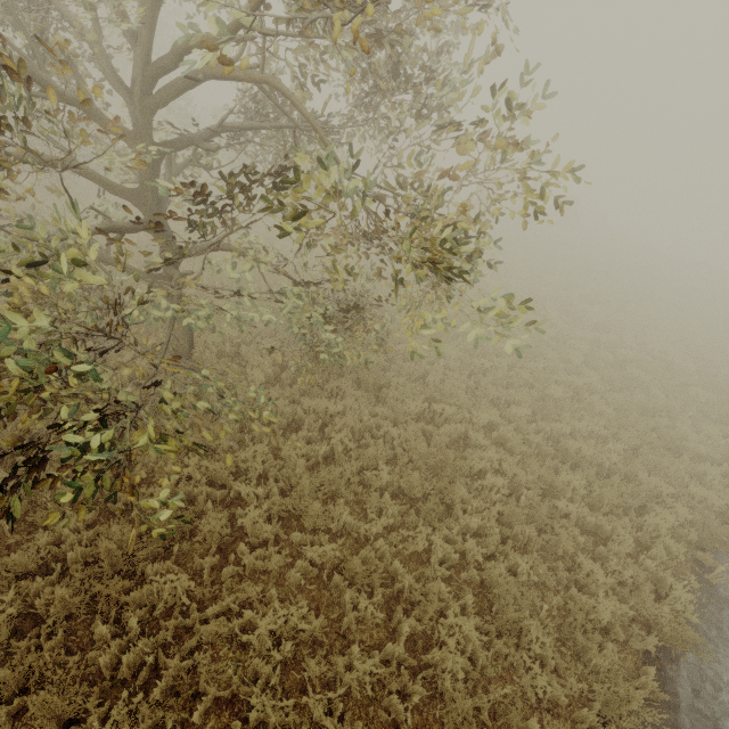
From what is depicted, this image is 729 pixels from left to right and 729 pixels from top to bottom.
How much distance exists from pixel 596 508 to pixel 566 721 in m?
3.89

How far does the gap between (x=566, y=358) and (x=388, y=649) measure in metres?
10.8

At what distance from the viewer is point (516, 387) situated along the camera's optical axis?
1041 cm

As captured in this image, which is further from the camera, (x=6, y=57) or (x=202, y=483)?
(x=202, y=483)

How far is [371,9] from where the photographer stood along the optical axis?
2016 mm

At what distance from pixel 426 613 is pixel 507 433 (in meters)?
4.66

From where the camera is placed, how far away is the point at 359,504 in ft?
21.8

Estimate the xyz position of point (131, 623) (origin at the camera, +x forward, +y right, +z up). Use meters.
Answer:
(4.38, -2.80, -3.11)

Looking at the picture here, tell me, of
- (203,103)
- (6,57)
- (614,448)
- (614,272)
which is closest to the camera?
(6,57)

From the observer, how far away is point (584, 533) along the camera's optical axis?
281 inches

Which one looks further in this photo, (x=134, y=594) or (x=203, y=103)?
(x=203, y=103)

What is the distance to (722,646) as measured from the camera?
5.98m

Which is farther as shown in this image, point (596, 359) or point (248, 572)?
point (596, 359)

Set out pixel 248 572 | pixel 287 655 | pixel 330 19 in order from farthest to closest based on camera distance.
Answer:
pixel 248 572 > pixel 287 655 > pixel 330 19

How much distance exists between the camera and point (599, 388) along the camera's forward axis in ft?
36.7

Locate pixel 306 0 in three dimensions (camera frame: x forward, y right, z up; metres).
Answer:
(2.78, -0.44, 2.77)

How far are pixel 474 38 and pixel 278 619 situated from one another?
748 centimetres

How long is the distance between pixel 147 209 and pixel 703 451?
13.8m

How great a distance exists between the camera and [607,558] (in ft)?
21.7

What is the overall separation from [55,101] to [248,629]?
5.98 m

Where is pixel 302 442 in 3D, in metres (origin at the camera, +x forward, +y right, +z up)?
(7.24, -1.23, -1.55)
